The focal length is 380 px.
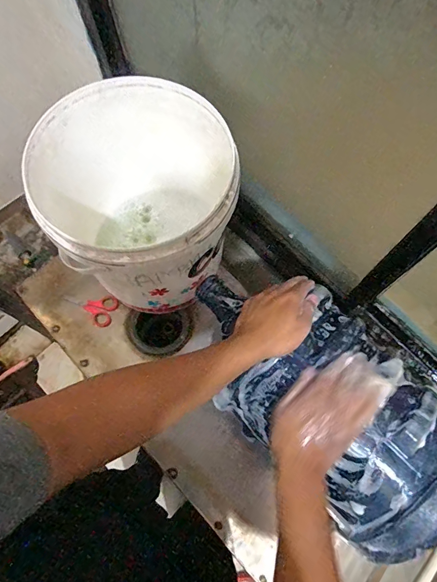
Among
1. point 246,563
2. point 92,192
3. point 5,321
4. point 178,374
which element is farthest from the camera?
point 5,321

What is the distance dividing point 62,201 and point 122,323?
10.12 inches

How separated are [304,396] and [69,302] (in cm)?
56.2

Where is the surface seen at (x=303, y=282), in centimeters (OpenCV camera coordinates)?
(12.4, -1.1, 54.9)

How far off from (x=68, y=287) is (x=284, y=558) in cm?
66.8

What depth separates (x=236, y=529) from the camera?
64.4 centimetres

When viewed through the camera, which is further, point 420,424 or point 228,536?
point 228,536

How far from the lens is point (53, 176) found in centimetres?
65.8

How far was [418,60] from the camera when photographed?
335 mm

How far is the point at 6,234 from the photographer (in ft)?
3.747

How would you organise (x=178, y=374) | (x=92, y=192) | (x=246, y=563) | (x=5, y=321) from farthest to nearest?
(x=5, y=321)
(x=92, y=192)
(x=246, y=563)
(x=178, y=374)

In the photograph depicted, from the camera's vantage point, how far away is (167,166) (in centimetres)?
76.3

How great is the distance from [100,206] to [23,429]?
0.526 meters

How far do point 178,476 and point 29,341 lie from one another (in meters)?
1.124

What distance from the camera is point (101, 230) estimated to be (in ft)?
2.639

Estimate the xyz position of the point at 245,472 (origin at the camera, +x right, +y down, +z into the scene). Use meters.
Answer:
(0.051, 0.344, 0.686)

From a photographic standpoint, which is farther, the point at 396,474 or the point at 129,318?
the point at 129,318

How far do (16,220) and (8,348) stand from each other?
0.602 metres

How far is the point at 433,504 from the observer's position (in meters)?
0.432

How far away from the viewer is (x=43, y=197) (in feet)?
2.226

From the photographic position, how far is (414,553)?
0.434 meters

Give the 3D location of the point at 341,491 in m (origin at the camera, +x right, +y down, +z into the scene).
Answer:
(0.163, 0.268, 0.479)
